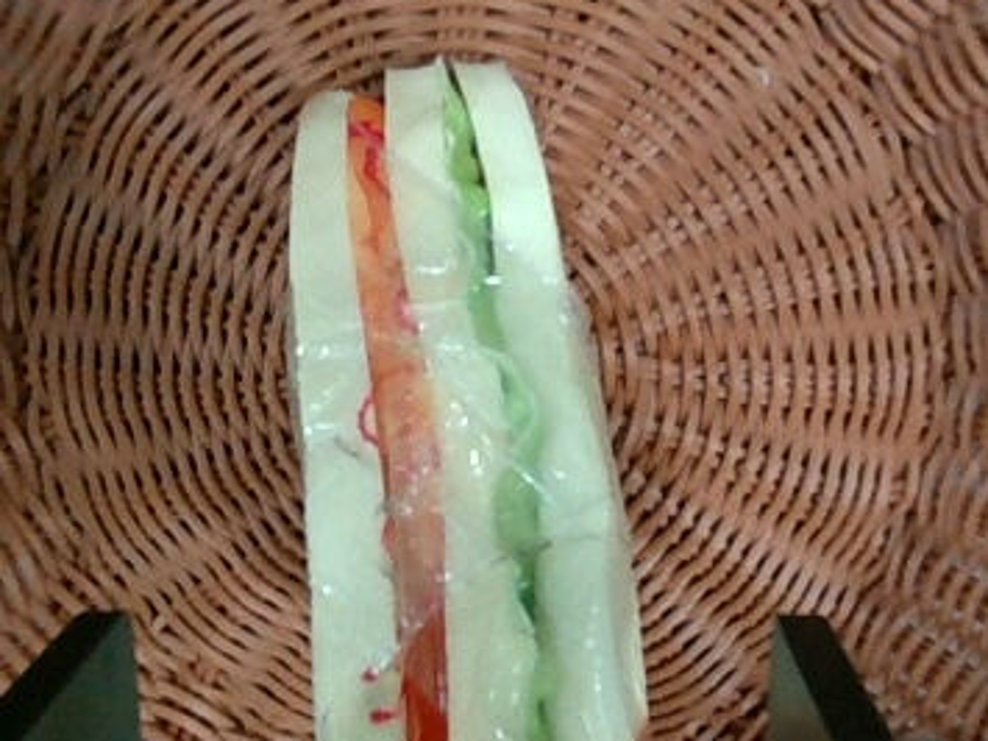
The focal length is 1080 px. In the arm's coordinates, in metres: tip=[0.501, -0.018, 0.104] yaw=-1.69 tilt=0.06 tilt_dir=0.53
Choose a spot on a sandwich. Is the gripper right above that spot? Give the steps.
Sandwich: pixel (457, 494)
Spot straight below the gripper: (461, 630)
Error right in the image ~ -0.001 m
Error up in the image ~ 0.018 m
Image right, in the arm's axes = (cos(yaw), sin(yaw)) = (cos(-1.69), sin(-1.69)) = (-0.119, -0.993)
Image up, in the arm's axes = (-sin(yaw), cos(yaw)) = (0.993, -0.119)
Move = error right * image right + error up * image up = -0.001 * (-0.119, -0.993) + 0.018 * (0.993, -0.119) = (0.018, -0.001) m
New position = tip + move = (0.501, -0.018) + (0.018, -0.001) = (0.519, -0.019) m
Distance to move = sqrt(0.018**2 + (-0.001)**2) = 0.018 m
Lined up (within 0.02 m)? 0.018 < 0.02, so yes
